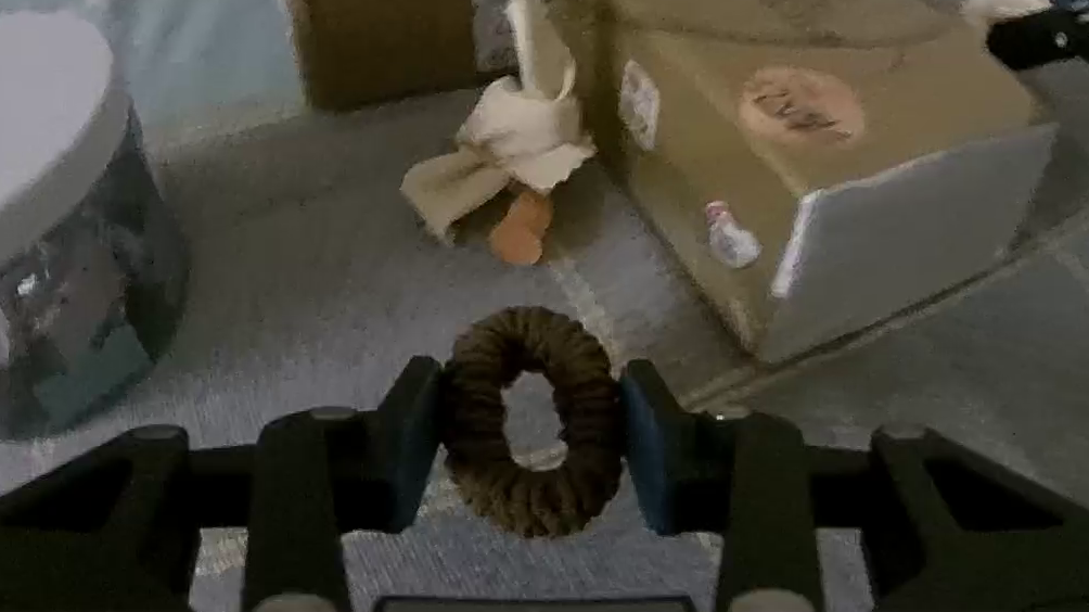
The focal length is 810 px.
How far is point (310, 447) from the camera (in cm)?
9.2
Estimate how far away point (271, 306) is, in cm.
20.6
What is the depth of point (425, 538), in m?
0.159
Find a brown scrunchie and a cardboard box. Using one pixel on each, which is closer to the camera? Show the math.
Brown scrunchie: at (515, 340), depth ~ 14.0 cm
Cardboard box: at (822, 139), depth ~ 16.6 cm
Comparison: 14.0 < 16.6
Closer to the camera: brown scrunchie
